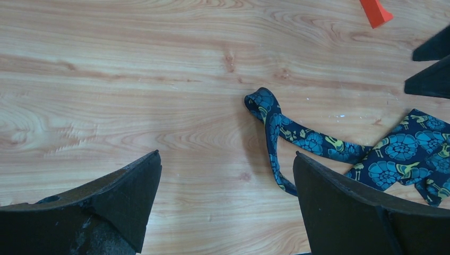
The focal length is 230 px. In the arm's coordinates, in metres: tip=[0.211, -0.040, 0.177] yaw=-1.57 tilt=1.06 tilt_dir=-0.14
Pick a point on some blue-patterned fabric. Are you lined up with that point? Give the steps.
Blue-patterned fabric: at (407, 159)
Where the gripper would land if lowered vertically: (196, 159)
Gap right in the picture ~ 0.321 m
Gap up in the picture ~ 0.006 m
Picture right, in the arm's axes = (cos(yaw), sin(yaw)) = (cos(-1.57), sin(-1.57)) = (0.001, -1.000)
Picture up, in the arm's axes = (-sin(yaw), cos(yaw)) = (1.000, 0.001)
Move = gap right * picture right + gap up * picture up = 0.321 * (0.001, -1.000) + 0.006 * (1.000, 0.001) = (0.006, -0.321) m
New position = tip + move = (0.211, -0.040) + (0.006, -0.321) = (0.217, -0.361) m
Length of the move = sqrt(0.006**2 + (-0.321)**2) = 0.321 m
Lined up (within 0.02 m)? 0.321 >= 0.02, so no
